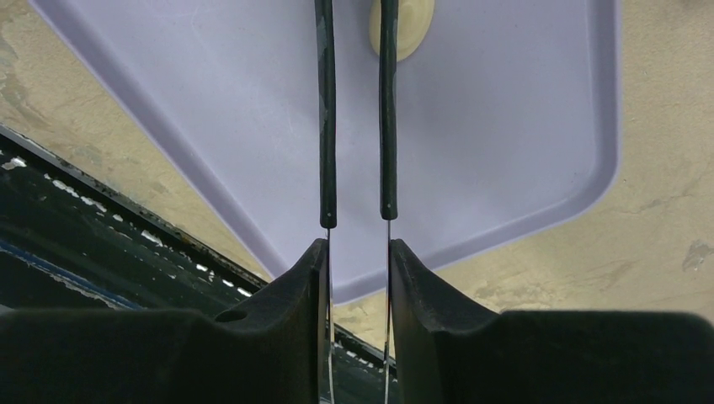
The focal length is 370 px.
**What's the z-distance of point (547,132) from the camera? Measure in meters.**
about 0.204 m

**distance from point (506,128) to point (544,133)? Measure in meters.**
about 0.023 m

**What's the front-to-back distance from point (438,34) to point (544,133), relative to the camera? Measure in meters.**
about 0.035 m

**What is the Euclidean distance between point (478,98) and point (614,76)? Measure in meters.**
about 0.067 m

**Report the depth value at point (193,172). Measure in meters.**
about 0.194 m

